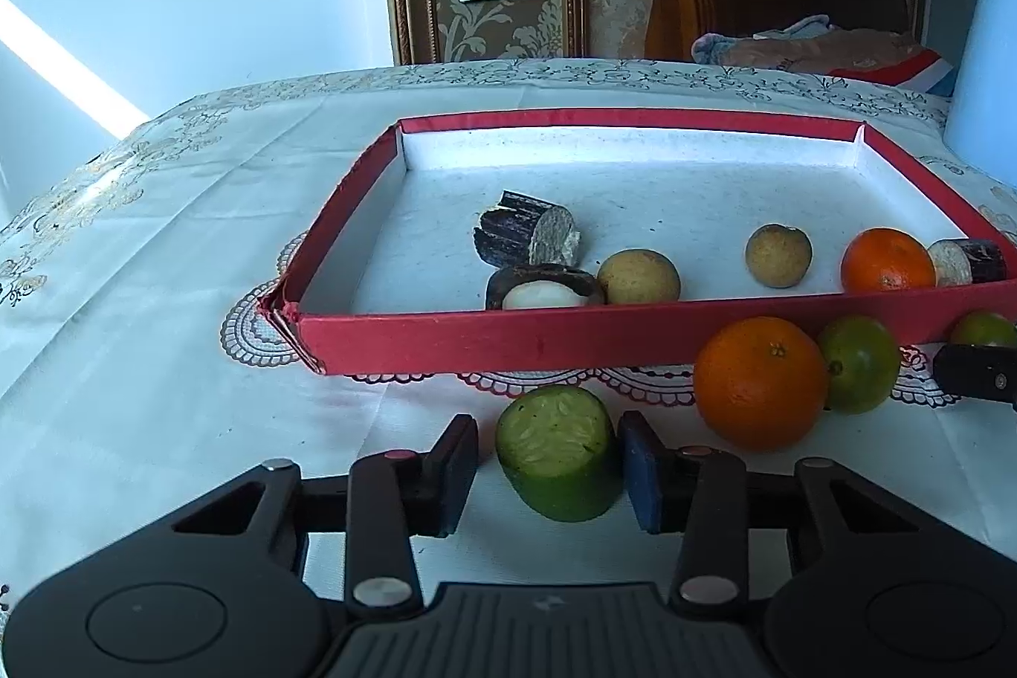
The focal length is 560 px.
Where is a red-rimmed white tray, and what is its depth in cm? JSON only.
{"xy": [381, 288], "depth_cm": 23.6}
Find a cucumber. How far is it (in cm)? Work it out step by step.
Position in the image: (554, 438)
Edges: (504, 473), (614, 437)
Size in pixels = √((614 - 504)² + (473 - 437)²) = 116 px
Real size ≈ 2.8 cm
Depth = focal length · real size / size in pixels = 560 · 2.8 / 116 = 13.5 cm
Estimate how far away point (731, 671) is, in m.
0.046
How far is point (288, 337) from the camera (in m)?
0.179
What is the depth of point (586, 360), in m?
0.185
